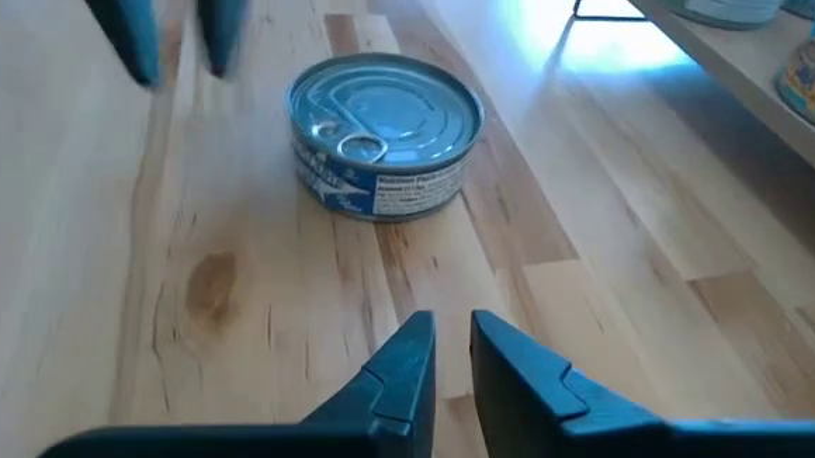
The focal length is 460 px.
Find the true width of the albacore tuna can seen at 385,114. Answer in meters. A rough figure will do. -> Roughly 0.07 m
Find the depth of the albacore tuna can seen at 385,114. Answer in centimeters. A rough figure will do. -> Roughly 19 cm
